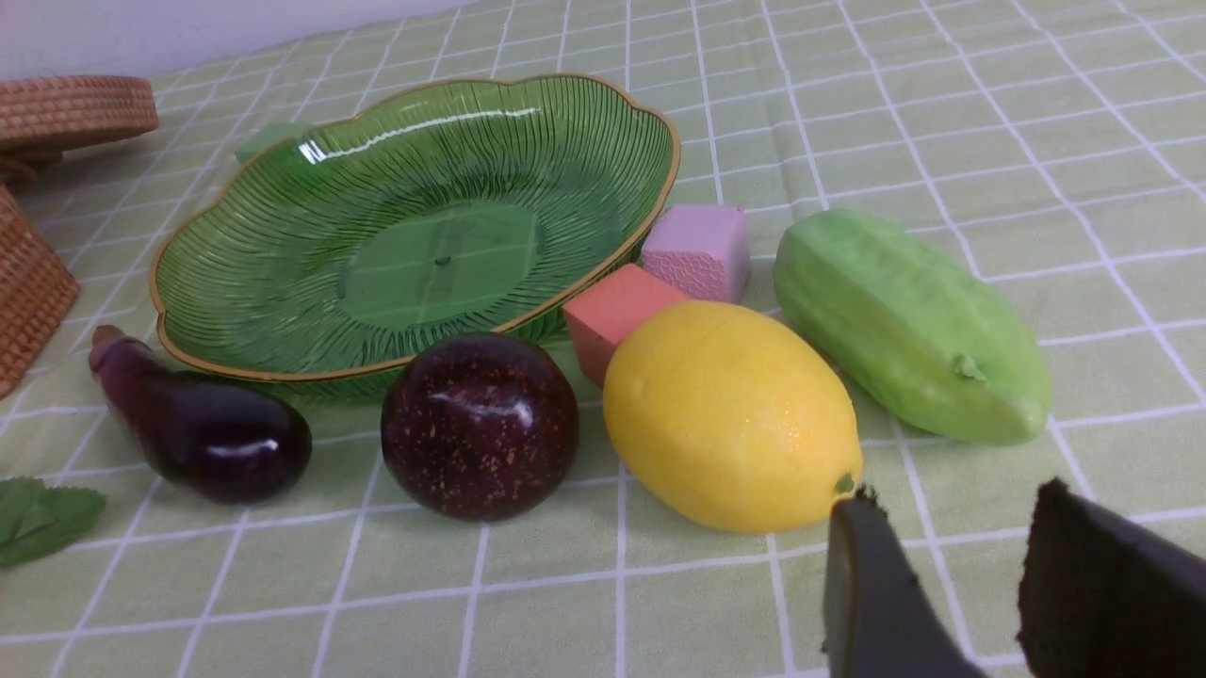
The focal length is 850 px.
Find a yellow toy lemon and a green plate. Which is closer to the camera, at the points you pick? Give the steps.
Yellow toy lemon: at (726, 398), depth ≈ 25.6 cm
Green plate: at (416, 227), depth ≈ 47.2 cm
Compare the depths: 25.6 < 47.2
Closer: yellow toy lemon
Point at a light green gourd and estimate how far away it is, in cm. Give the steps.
Position in the image: (915, 326)
Opposite edges: (870, 394), (958, 265)
Size in the image = √((958 − 870)² + (394 − 265)²) = 156 px
Actual size ≈ 5.4 cm
Distance from the camera = focal length × actual size ÷ size in the image = 850 × 5.4 ÷ 156 = 29.4 cm
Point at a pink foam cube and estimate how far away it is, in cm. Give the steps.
Position in the image: (697, 243)
Opposite edges: (643, 244), (749, 256)
Size in the image = √((749 − 643)² + (256 − 244)²) = 107 px
Actual size ≈ 4.8 cm
Distance from the camera = focal length × actual size ÷ size in the image = 850 × 4.8 ÷ 107 = 38.1 cm
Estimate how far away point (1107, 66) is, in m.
0.468
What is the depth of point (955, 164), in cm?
42.6
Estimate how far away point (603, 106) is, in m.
0.462
